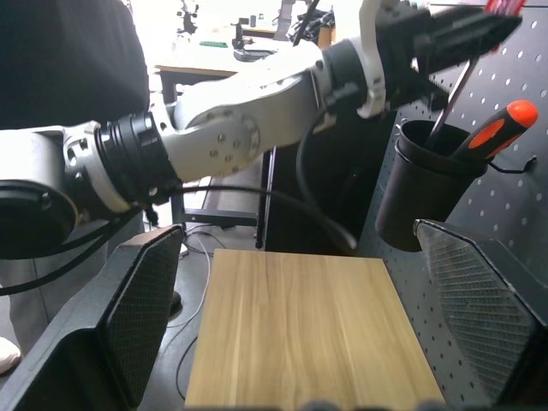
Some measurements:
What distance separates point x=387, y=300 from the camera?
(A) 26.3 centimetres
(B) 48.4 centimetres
(B) 48.4 centimetres
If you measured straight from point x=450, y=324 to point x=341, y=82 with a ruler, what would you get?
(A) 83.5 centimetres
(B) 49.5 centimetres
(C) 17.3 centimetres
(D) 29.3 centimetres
(C) 17.3 centimetres
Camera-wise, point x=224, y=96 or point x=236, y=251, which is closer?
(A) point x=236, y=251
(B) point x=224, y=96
(B) point x=224, y=96
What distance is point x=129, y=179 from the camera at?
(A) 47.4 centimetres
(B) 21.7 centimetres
(B) 21.7 centimetres
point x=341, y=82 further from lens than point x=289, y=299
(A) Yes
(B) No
(B) No
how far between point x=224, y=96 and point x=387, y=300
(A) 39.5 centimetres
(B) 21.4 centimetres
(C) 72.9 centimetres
(A) 39.5 centimetres
